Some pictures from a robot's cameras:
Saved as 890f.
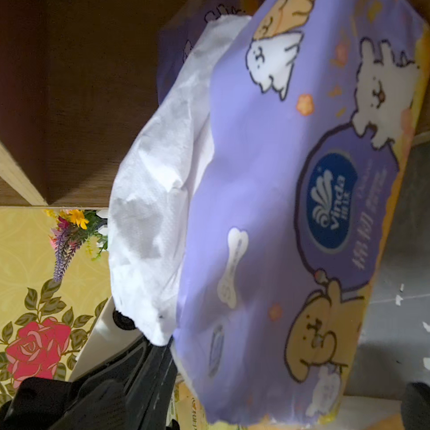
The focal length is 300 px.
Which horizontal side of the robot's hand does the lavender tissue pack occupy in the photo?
right
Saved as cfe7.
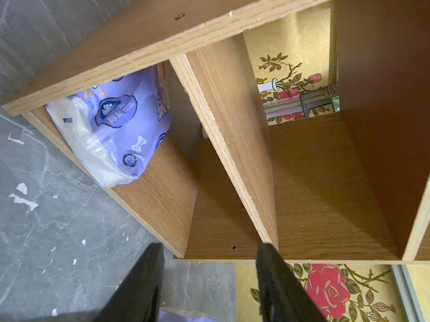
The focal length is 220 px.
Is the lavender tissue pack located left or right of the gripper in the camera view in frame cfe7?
left
